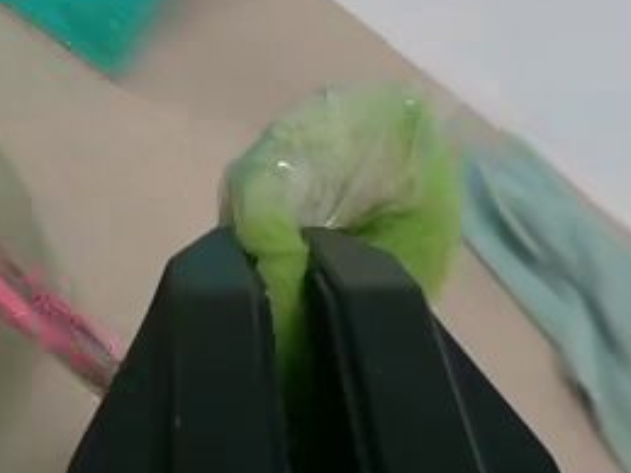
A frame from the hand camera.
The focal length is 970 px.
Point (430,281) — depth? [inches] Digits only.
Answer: 4.8
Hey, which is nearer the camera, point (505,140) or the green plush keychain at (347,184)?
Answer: green plush keychain at (347,184)
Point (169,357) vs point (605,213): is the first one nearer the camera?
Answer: yes
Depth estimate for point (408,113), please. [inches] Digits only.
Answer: 4.3
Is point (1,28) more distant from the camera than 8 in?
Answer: yes
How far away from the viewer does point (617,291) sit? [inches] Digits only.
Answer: 21.7
